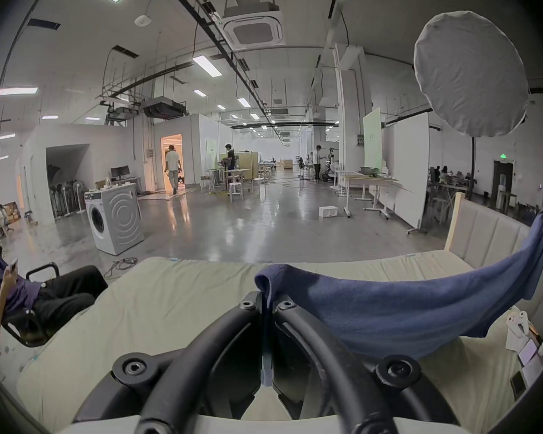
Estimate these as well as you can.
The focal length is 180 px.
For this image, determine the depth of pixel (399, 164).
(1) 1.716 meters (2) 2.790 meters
2
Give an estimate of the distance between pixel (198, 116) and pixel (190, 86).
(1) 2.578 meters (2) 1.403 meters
2
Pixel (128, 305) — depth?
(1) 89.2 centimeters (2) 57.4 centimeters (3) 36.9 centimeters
2
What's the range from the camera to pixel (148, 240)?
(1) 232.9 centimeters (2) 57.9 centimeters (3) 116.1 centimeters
1
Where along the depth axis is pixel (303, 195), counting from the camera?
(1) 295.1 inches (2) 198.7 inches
2
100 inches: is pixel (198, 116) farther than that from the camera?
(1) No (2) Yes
2
